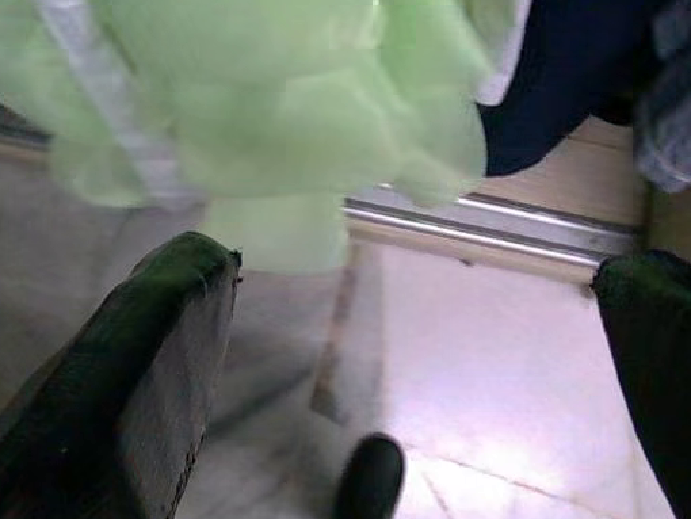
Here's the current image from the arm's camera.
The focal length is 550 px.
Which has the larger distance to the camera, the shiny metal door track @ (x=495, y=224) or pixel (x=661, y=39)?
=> The shiny metal door track @ (x=495, y=224) is the more distant one.
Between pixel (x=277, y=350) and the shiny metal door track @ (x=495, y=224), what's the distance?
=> Roughly 297 mm in a straight line.
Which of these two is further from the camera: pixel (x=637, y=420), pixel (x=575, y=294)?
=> Pixel (x=575, y=294) is deeper.
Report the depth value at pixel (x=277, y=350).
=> 665 mm or so.
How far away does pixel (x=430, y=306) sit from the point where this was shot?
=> Maybe 664 mm.
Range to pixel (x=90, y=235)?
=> Depth: 687 mm.
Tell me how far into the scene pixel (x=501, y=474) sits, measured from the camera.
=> Around 639 mm.
